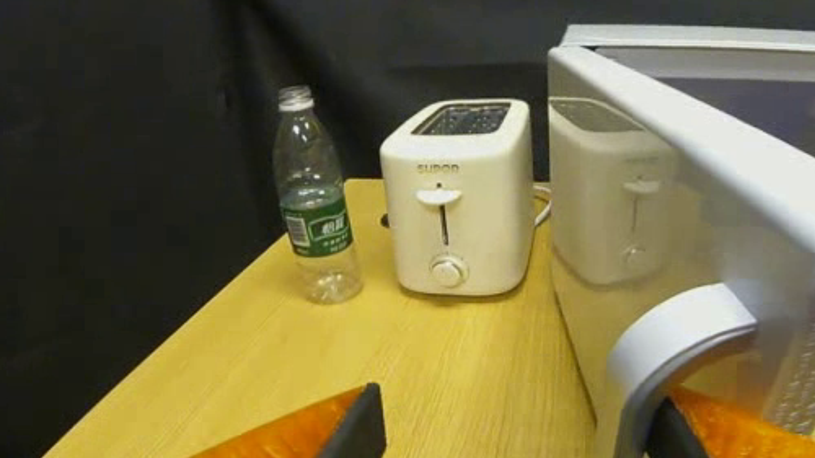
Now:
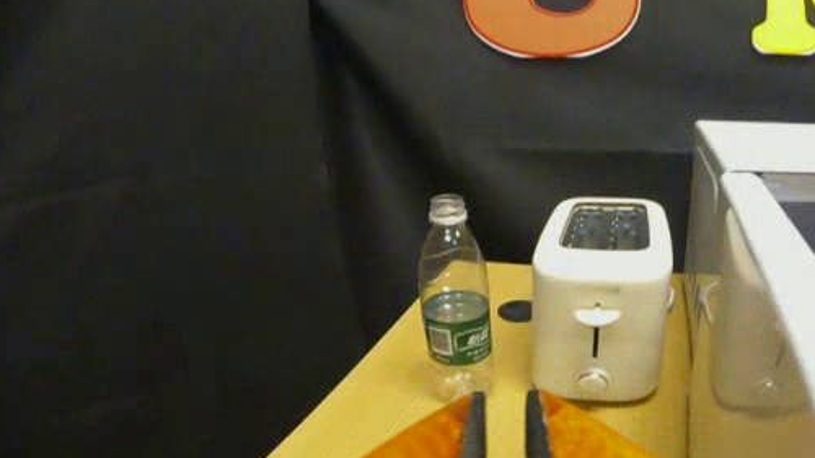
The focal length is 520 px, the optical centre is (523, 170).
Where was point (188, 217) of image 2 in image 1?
[98, 152]
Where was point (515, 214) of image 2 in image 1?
hidden
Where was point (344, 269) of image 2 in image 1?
[251, 200]
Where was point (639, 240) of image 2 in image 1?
[491, 127]
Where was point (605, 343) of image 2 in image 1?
[455, 228]
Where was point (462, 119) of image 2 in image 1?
[350, 44]
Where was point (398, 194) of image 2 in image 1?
hidden
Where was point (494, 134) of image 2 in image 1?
[381, 56]
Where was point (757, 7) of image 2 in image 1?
out of view
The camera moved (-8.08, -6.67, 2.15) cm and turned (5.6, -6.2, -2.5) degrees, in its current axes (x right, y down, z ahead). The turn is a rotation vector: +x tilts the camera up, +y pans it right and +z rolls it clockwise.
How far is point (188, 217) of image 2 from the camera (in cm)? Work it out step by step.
Match in image 1: (98, 152)
Lens distortion: too large to triangulate
Depth ≈ 58.7 cm
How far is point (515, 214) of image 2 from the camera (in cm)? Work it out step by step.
Match in image 1: hidden, so can't triangulate
Depth ≈ 76.5 cm
